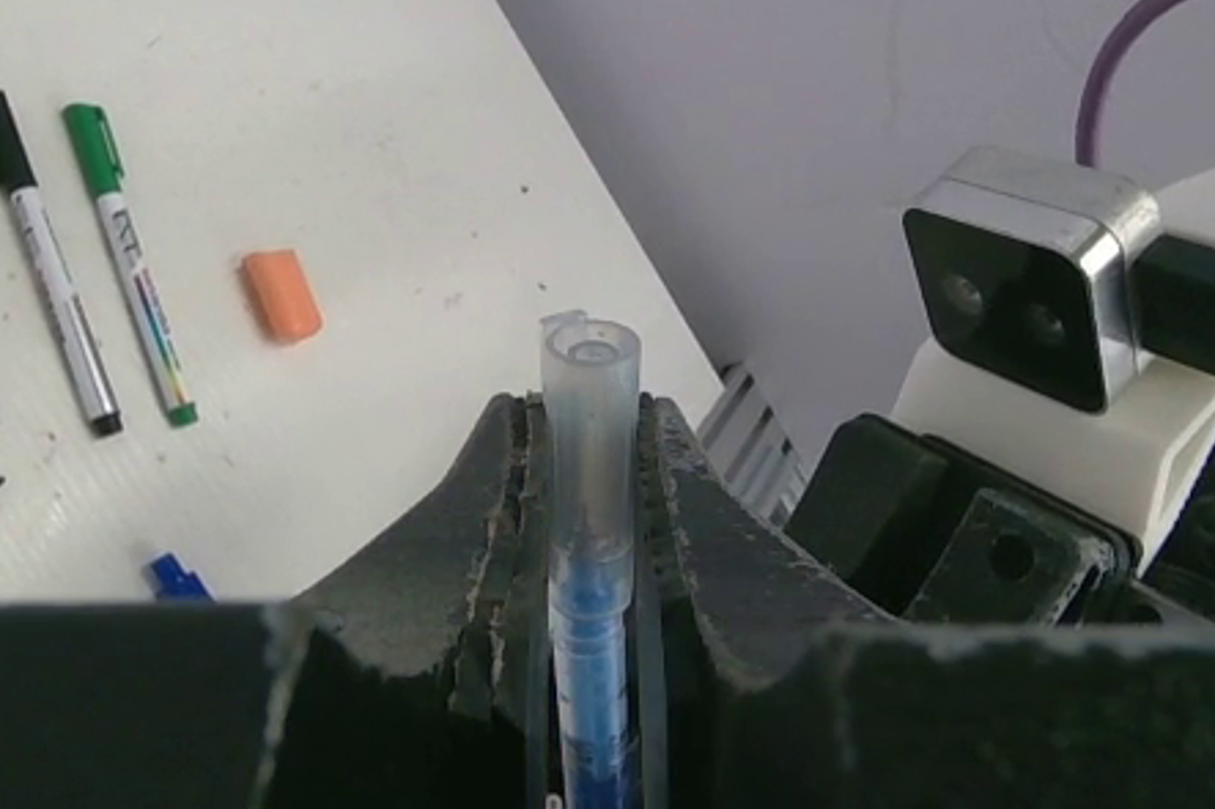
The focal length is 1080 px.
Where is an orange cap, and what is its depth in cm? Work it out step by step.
Pixel: (278, 283)
Edges: (265, 253), (299, 340)
Size in pixels = √((299 - 265)² + (340 - 253)²) = 93 px
Physical size ≈ 4.2 cm
Distance from the camera = focal length · physical size / size in pixels = 1080 · 4.2 / 93 = 48.8 cm
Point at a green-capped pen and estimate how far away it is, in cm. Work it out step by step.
Pixel: (94, 146)
Edges: (81, 104), (187, 424)
Size in pixels = √((187 - 81)² + (424 - 104)²) = 337 px
Physical size ≈ 13.9 cm
Distance from the camera = focal length · physical size / size in pixels = 1080 · 13.9 / 337 = 44.5 cm
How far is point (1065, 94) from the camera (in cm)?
63.4
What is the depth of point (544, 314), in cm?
64.2
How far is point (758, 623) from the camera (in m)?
0.07
